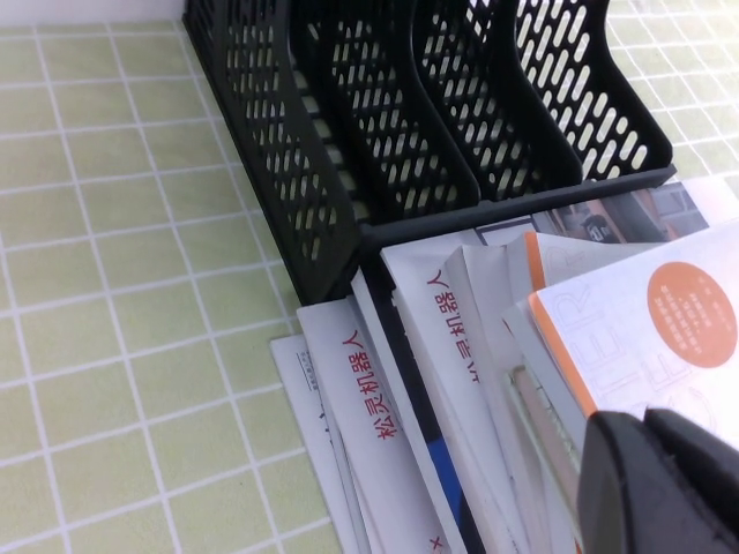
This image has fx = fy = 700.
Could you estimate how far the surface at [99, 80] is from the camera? 49.3cm
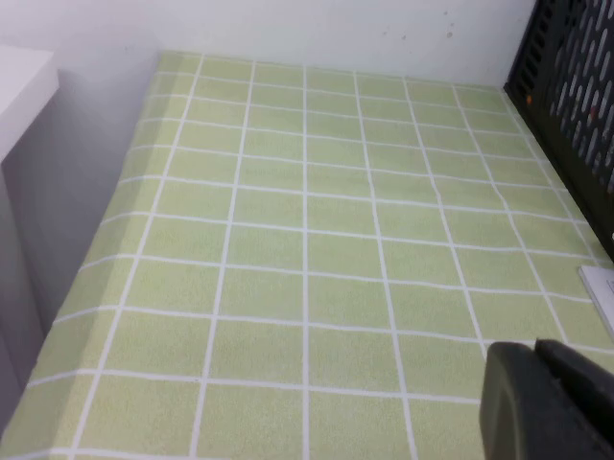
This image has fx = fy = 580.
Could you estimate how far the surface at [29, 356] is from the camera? 74.0cm
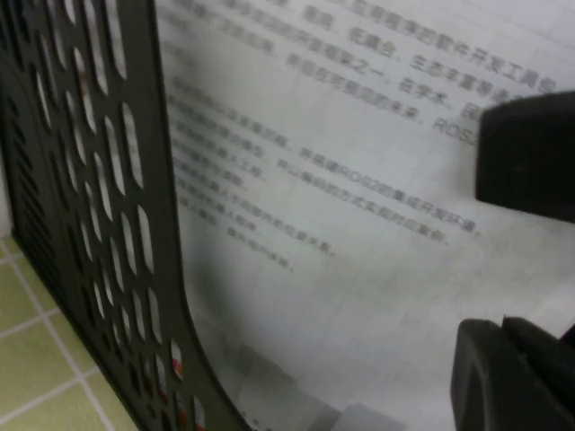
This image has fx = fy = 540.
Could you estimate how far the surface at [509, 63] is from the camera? 13.1cm
